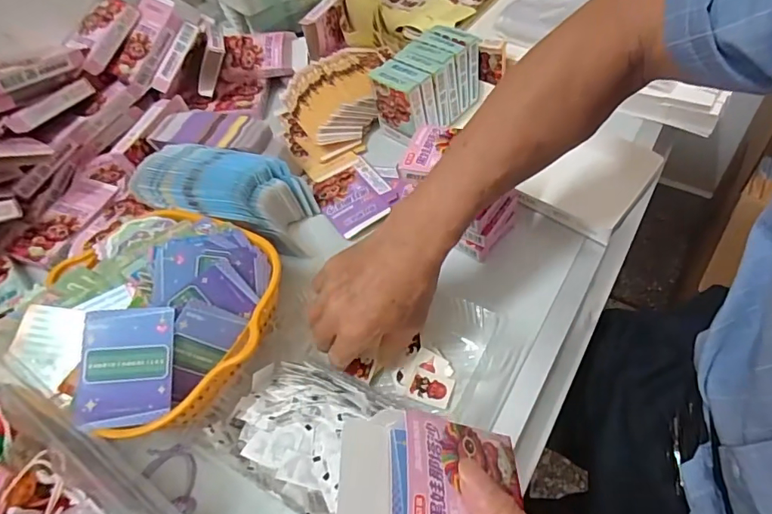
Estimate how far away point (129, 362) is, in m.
0.367
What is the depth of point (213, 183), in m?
0.505
